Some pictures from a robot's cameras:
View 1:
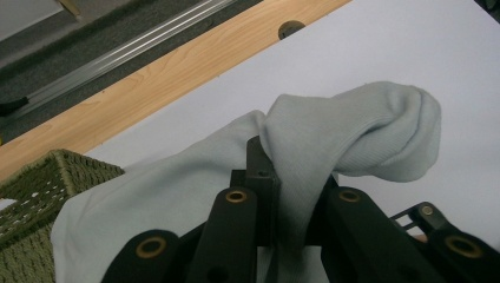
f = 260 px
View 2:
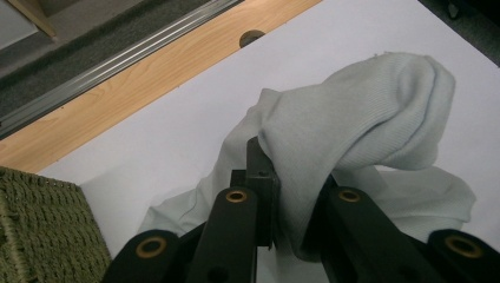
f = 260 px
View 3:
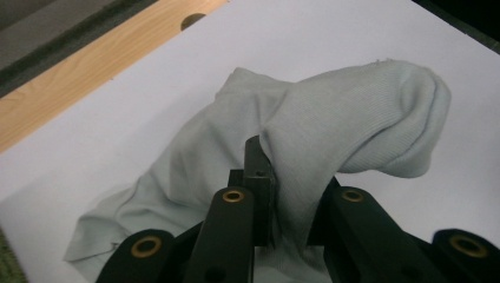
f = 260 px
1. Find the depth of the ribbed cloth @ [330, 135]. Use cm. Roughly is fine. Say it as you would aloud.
Eight centimetres
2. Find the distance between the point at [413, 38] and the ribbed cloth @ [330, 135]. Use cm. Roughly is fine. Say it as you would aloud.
Thirty-five centimetres
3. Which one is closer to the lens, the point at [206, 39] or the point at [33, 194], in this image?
The point at [33, 194]
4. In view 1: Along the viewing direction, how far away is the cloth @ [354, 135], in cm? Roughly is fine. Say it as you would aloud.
Eight centimetres
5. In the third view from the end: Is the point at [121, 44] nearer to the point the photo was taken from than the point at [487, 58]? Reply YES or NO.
NO
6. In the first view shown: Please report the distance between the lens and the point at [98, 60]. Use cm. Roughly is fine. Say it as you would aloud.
One hundred sixteen centimetres
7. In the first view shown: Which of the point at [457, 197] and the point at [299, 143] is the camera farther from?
The point at [457, 197]
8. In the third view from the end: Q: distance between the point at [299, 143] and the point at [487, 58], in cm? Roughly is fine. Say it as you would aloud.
Forty-four centimetres
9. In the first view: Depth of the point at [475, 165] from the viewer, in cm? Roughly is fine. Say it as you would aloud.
Thirty-three centimetres
